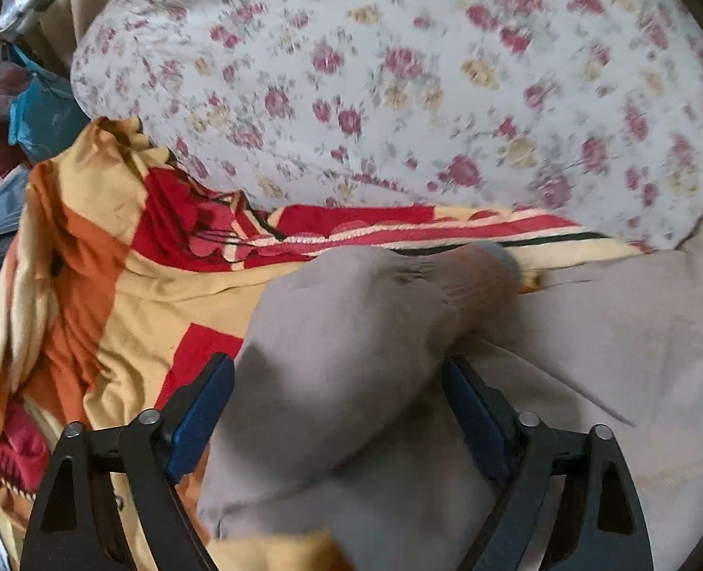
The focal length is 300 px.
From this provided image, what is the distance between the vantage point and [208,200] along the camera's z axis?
0.888 feet

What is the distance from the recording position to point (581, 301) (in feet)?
0.459

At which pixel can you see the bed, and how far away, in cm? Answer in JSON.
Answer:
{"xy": [413, 88], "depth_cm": 17.9}

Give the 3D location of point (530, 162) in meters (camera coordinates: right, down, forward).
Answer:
(0.131, -0.089, 0.174)

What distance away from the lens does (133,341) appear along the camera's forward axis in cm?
21.0

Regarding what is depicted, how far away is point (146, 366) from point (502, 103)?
0.351 m

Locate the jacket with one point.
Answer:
(607, 333)

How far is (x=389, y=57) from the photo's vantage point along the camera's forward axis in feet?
0.571

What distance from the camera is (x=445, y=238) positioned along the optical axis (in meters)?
0.208

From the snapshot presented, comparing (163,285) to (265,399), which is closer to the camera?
(265,399)

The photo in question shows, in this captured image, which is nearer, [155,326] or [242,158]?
[155,326]

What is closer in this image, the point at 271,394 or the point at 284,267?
the point at 271,394

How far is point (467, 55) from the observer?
0.154 m

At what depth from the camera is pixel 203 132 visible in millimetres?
244

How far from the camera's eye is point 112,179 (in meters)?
0.206

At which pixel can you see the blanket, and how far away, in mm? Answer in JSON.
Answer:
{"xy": [149, 266], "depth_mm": 227}

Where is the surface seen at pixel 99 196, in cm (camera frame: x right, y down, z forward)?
(-24.0, -8.5, 19.8)

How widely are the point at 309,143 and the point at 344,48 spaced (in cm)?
8.8

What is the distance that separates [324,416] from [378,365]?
26mm

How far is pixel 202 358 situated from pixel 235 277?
0.073 metres
